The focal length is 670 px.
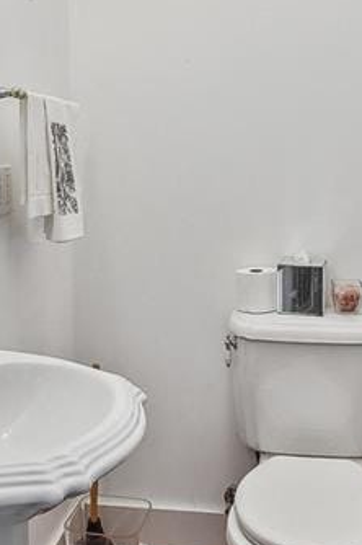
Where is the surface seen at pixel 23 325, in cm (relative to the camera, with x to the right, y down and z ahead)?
(-39, 13, 172)

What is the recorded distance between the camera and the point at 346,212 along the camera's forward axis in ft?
6.28

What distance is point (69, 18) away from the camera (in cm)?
193

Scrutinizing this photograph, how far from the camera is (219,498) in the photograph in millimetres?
2107

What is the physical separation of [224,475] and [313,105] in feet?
3.70

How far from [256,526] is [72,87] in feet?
4.20

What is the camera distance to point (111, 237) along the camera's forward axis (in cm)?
203

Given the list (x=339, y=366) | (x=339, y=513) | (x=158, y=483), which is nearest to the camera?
(x=339, y=513)

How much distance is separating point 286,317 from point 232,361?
0.67 ft

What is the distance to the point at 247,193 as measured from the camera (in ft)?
6.38

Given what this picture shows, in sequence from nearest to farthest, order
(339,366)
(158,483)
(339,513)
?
(339,513), (339,366), (158,483)

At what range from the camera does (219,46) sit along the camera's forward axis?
1880mm

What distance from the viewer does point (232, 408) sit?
6.75 feet

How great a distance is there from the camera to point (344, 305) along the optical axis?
6.16 ft

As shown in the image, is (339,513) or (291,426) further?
(291,426)

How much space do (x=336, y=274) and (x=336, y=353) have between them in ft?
0.82

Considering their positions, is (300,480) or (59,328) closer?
(300,480)

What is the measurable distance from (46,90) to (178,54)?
16.1 inches

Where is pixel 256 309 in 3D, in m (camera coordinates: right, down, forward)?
(0.21, 0.09, 1.88)

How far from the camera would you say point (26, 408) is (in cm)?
132

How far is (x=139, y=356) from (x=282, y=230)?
58 cm

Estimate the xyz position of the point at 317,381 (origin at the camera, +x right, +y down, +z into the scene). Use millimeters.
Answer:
(362, 279, 1822)
